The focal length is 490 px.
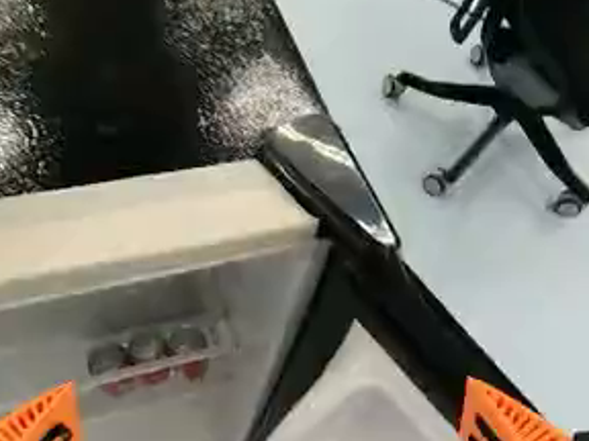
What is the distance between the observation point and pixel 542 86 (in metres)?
1.171

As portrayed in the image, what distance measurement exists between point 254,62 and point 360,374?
0.211 metres

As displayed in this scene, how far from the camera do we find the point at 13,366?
562 mm

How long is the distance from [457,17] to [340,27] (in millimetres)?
586

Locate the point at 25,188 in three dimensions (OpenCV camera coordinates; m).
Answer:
(-0.139, -0.016, 0.250)

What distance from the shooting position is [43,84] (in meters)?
0.295

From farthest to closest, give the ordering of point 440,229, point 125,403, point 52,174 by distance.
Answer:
point 440,229 > point 125,403 > point 52,174

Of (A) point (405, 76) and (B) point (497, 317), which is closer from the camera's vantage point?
(B) point (497, 317)

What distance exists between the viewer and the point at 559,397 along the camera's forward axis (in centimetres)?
109.2

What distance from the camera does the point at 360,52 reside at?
1727 millimetres

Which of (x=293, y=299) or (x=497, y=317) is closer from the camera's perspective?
(x=293, y=299)

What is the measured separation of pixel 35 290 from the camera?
22.7 cm

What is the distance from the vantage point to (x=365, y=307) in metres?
0.268

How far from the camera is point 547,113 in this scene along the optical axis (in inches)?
46.75

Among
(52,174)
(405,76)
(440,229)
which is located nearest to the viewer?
(52,174)

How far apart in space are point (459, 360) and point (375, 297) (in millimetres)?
53

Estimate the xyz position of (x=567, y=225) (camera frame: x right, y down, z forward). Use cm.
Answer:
(75.9, 2.0, 140.7)

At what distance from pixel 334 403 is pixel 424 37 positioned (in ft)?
5.868

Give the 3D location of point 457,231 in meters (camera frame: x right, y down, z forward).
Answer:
(0.431, 0.035, 1.332)

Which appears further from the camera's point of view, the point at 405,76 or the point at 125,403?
the point at 405,76

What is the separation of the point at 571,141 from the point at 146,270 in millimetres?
1689

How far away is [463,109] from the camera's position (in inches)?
64.18

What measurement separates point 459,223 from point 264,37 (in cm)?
110.5
